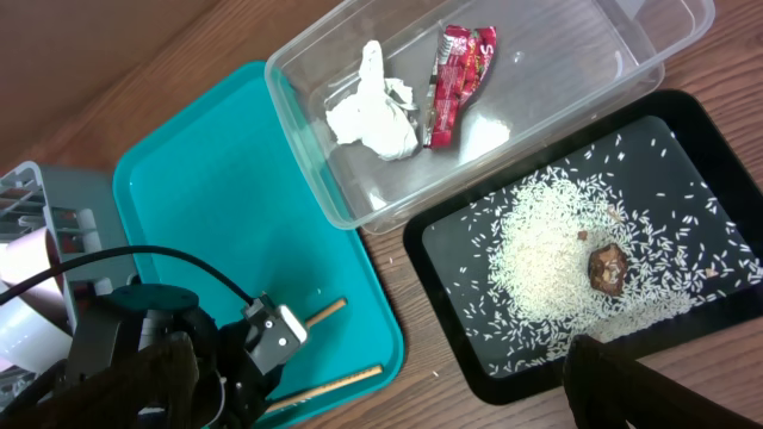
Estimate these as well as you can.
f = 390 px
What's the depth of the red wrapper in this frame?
about 14.9 inches
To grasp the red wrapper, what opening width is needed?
about 1.7 inches
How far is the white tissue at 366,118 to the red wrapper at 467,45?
about 4.8 inches
